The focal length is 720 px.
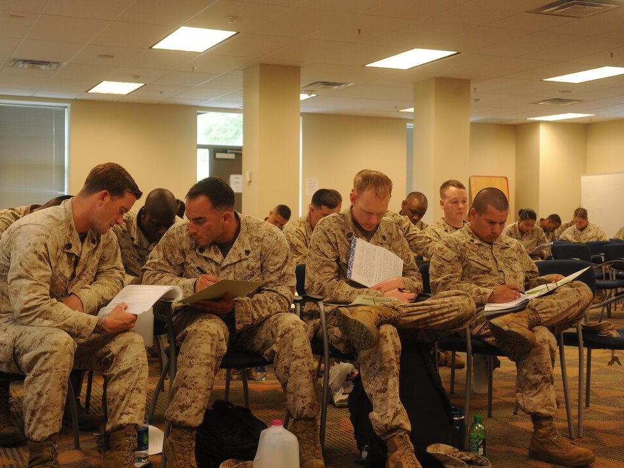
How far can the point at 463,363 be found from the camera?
17.6ft

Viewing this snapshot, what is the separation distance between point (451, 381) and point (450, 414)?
4.47 ft

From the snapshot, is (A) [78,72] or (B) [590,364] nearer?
(B) [590,364]

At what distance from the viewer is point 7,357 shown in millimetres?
2744

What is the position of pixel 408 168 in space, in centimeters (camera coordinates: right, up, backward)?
(207, 141, -1542)

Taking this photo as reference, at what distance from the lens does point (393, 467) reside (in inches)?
114

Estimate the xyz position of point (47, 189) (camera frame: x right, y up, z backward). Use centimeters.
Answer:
(-471, 80, -1269)

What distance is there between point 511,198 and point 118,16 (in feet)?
37.5

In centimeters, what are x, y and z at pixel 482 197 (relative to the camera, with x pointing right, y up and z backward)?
(91, 19, -383)

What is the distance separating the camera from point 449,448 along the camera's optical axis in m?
3.04

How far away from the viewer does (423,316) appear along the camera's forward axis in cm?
316

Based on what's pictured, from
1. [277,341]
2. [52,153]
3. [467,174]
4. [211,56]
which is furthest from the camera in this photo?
[52,153]

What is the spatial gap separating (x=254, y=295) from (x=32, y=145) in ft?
34.7

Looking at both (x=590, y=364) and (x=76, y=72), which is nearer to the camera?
(x=590, y=364)

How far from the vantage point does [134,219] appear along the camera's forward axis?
4.47 m

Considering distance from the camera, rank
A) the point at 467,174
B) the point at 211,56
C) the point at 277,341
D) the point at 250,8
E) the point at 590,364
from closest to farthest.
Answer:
the point at 277,341
the point at 590,364
the point at 250,8
the point at 211,56
the point at 467,174

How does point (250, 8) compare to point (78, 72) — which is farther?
point (78, 72)

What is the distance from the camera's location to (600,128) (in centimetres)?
1632

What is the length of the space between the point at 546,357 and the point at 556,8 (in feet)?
15.2

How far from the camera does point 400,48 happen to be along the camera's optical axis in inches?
334

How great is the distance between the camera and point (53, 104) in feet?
40.8

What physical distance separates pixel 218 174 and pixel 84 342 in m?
11.2

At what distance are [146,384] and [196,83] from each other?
8546 mm
